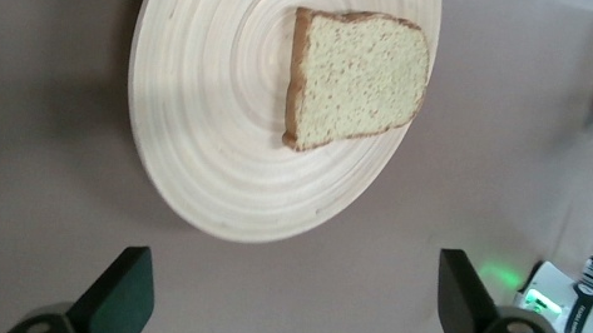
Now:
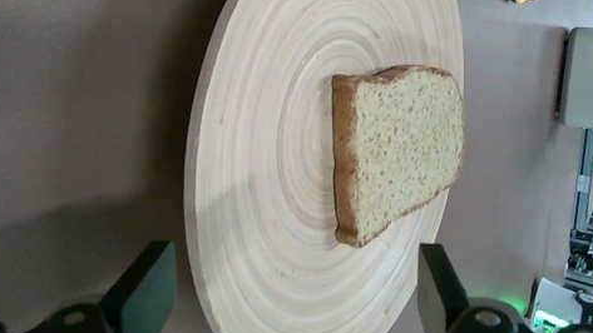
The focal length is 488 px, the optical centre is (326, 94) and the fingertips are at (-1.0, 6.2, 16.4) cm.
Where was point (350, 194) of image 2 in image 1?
[296, 106]
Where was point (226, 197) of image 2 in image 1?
[171, 78]
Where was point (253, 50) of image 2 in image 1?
out of view
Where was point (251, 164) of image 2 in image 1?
[201, 59]
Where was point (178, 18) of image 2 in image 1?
out of view
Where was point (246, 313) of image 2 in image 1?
[178, 168]
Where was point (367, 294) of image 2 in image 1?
[304, 194]
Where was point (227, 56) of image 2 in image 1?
out of view
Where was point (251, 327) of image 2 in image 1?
[180, 178]
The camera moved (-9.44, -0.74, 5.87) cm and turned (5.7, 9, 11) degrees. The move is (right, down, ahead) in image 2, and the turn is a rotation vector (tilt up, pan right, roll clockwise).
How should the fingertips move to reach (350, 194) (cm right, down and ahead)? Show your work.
Same point in image 1: (296, 106)
Lens distortion: small
With the camera's turn undone = (296, 106) rotated by (-5.7, -9, -11) degrees = (225, 169)
Shift in x = 225 - 350 = -125 px
Pixels from centre = 225 - 326 = -101 px
Depth = (focal length · move right - pixels from centre · move ahead) / shift = (488 · (-9.44) - (-101) · 5.87) / (-125) = (-4606.72 - (-592.87)) / (-125) = -4013.85 / (-125) = 32.1 cm
Right of the camera = (x - centre x) · depth / focal length = (350 - 326) · 32.1 / 488 = 1.6 cm
Down from the camera = (y - centre y) · depth / focal length = (194 - 94) · 32.1 / 488 = 6.6 cm
Offset = (right, down, depth) - fingertips = (1.6, 6.6, 32.1) - (-1.0, 6.2, 16.4) = (2.6, 0.4, 15.7) cm
Between the fingers? no
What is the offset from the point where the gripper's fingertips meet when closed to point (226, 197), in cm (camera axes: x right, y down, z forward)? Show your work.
Same point in image 1: (171, 78)
Lens distortion: small
With the camera's turn undone = (171, 78) rotated by (-5.7, -9, -11) degrees = (85, 167)
Shift in x = 85 - 226 = -141 px
Pixels from centre = 85 - 326 = -241 px
Depth = (focal length · move right - pixels from centre · move ahead) / shift = (488 · (-9.44) - (-241) · 5.87) / (-141) = (-4606.72 - (-1414.67)) / (-141) = -3192.05 / (-141) = 22.6 cm
Right of the camera = (x - centre x) · depth / focal length = (226 - 326) · 22.6 / 488 = -4.6 cm
Down from the camera = (y - centre y) · depth / focal length = (197 - 94) · 22.6 / 488 = 4.8 cm
Offset = (right, down, depth) - fingertips = (-4.6, 4.8, 22.6) - (-1.0, 6.2, 16.4) = (-3.6, -1.4, 6.2) cm
Between the fingers? no
